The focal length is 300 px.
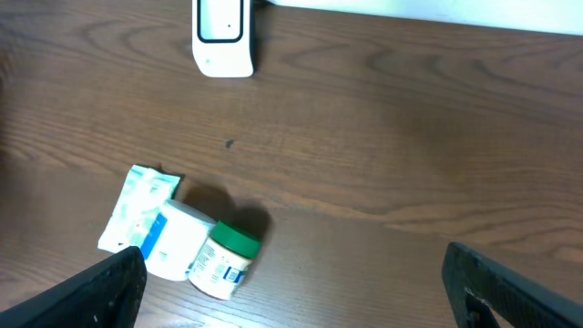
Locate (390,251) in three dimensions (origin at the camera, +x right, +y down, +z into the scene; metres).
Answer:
(0.142, 0.123, 0.412)

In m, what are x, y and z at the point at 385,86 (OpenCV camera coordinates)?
(0.155, -0.122, 0.471)

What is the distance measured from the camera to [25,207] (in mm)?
476

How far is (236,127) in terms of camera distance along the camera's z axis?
477mm

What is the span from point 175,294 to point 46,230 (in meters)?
0.238

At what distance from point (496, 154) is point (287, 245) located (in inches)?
13.17

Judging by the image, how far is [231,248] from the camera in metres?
0.371

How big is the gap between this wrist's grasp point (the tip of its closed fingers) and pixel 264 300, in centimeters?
35.5

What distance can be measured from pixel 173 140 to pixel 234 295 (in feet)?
0.847

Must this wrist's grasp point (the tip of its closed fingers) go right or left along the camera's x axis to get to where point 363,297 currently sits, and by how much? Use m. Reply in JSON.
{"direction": "right", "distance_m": 0.103}

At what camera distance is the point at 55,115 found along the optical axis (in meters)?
0.514

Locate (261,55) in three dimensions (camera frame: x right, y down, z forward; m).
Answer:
(-0.046, -0.184, 0.505)

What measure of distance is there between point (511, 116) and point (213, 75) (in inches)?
18.56

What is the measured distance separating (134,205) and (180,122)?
0.149 meters

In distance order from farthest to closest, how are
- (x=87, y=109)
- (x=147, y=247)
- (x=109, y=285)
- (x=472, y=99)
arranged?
1. (x=87, y=109)
2. (x=472, y=99)
3. (x=147, y=247)
4. (x=109, y=285)

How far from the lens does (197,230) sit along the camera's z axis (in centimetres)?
37.6

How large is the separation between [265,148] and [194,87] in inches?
6.53

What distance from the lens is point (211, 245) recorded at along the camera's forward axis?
37.3 cm

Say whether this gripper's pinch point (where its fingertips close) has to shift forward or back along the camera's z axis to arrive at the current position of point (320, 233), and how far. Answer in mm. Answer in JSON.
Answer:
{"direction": "forward", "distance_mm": 331}

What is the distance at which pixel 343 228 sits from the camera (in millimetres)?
425

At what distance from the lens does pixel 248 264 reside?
0.379 m

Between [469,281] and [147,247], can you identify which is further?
[147,247]

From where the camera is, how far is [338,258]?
41.6 cm

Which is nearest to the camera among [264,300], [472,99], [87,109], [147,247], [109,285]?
[109,285]

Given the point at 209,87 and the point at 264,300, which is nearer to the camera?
the point at 264,300

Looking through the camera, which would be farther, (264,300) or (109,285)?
(264,300)

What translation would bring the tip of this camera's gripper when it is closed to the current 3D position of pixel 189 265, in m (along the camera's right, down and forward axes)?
(-0.126, 0.097, 0.282)
